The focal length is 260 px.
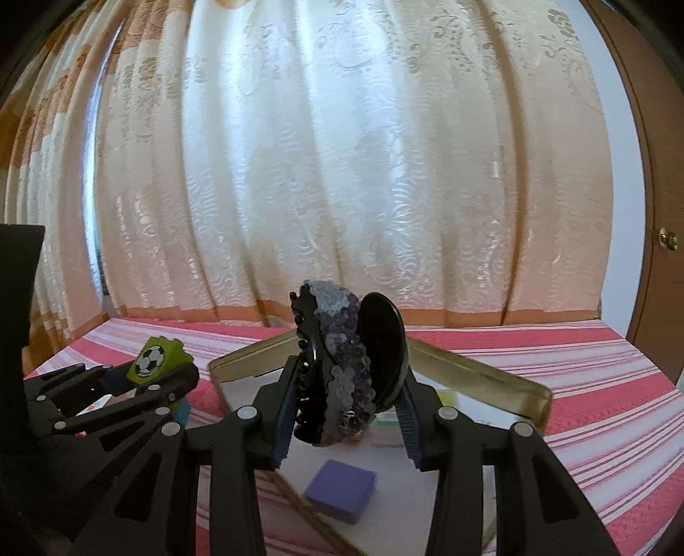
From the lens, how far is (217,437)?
62 millimetres

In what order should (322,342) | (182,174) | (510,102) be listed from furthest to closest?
1. (182,174)
2. (510,102)
3. (322,342)

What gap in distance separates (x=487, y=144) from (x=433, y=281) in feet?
0.730

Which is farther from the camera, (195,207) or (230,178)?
(230,178)

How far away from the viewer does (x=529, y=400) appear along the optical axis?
186 mm

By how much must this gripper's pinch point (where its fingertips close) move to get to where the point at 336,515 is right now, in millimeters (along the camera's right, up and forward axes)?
(-7, -111, 0)

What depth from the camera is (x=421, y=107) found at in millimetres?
315

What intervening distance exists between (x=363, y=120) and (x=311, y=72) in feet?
0.433

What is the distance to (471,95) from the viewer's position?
26.3 cm

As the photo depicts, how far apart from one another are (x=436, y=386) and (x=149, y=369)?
0.879 ft

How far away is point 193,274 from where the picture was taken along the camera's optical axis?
424 mm

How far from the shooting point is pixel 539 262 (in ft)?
1.098

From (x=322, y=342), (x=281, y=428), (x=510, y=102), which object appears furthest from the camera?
(x=510, y=102)

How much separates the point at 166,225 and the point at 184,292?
0.136 meters

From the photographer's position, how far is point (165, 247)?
41.4 centimetres

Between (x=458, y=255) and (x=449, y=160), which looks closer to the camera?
(x=449, y=160)

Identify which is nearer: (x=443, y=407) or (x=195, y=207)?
(x=443, y=407)

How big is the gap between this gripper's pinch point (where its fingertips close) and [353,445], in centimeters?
11.6

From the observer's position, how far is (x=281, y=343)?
312mm

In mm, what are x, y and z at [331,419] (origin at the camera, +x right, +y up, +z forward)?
(-5, -47, 91)

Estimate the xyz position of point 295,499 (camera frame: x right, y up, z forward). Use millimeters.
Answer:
(-31, -129, 126)

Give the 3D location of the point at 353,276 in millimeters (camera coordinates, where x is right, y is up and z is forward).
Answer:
(13, 28, 410)

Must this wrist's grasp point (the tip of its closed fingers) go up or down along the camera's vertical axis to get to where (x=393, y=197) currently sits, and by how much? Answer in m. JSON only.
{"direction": "up", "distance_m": 0.169}

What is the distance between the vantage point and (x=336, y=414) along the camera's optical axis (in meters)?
0.092

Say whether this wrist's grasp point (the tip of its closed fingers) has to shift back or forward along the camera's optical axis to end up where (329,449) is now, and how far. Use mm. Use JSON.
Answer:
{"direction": "forward", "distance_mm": 68}

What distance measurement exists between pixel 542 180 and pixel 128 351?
74.0 centimetres

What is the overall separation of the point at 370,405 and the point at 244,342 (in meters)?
0.349
